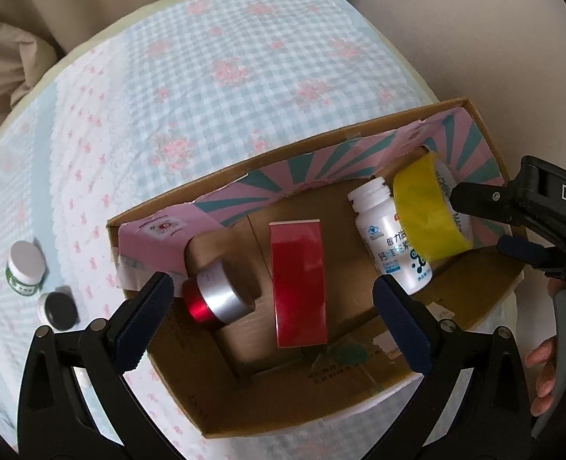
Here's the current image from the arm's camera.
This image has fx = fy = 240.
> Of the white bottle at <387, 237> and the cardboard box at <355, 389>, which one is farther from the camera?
the white bottle
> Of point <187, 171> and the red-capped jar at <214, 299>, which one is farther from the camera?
point <187, 171>
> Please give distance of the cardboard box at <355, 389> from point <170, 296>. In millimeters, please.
125 millimeters
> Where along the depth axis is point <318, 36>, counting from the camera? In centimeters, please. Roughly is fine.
24 centimeters
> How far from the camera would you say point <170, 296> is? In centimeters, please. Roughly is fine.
10 centimeters
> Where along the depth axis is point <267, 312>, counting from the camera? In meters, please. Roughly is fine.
0.20 meters
